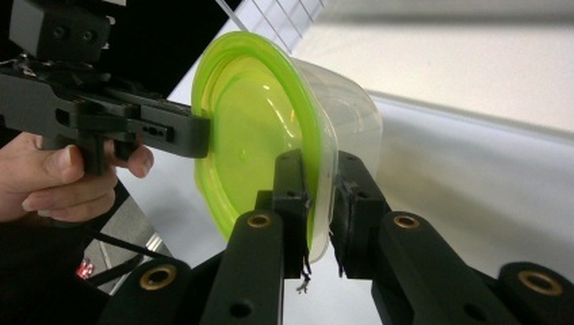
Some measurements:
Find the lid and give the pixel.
(251, 127)
